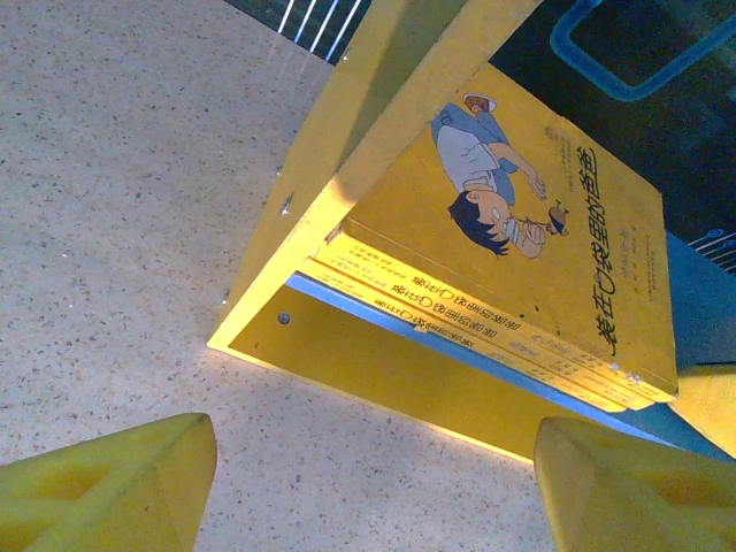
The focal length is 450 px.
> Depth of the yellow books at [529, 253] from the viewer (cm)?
21.9 centimetres
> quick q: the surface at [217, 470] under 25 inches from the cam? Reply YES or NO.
YES
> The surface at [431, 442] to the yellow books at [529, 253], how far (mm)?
212 millimetres
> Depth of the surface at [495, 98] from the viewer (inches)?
9.6 inches
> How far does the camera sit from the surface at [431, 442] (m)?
0.368 metres
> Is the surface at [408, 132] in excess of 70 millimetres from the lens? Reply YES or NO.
YES
